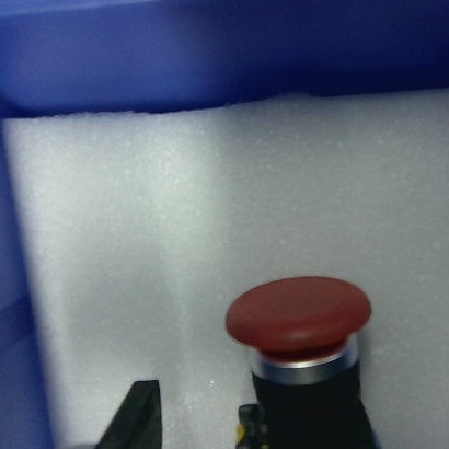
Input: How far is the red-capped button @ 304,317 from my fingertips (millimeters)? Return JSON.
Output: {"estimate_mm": 46}
